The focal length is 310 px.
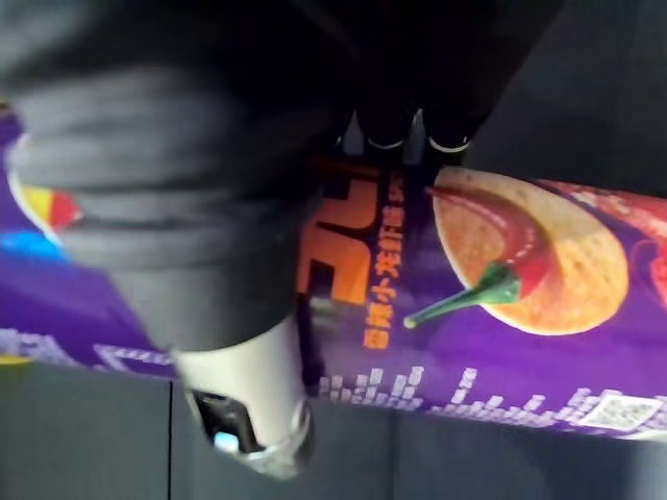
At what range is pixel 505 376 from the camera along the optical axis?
78mm

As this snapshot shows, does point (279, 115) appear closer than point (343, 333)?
Yes

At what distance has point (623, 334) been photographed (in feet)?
0.245

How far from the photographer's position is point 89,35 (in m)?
0.036

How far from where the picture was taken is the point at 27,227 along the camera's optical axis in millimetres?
72

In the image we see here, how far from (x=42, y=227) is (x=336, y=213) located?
68mm

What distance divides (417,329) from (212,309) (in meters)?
0.047

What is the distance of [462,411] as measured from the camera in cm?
8.5

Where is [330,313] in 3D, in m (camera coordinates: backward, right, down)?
(-0.076, 0.001, 0.012)

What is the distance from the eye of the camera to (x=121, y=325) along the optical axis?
76 millimetres

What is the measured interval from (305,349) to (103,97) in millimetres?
62

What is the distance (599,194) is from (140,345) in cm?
12.5

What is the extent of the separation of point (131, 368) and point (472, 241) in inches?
3.69

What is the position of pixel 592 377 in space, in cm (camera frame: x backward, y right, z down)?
(-7.7, 6.5, 2.8)

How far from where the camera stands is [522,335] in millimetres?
75

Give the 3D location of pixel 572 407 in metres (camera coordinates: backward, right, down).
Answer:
(-0.080, 0.063, 0.037)

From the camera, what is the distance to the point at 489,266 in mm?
75

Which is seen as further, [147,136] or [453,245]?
[453,245]

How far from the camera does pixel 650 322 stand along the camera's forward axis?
0.075 meters

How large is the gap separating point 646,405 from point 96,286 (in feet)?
0.459

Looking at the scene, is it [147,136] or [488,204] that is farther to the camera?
[488,204]
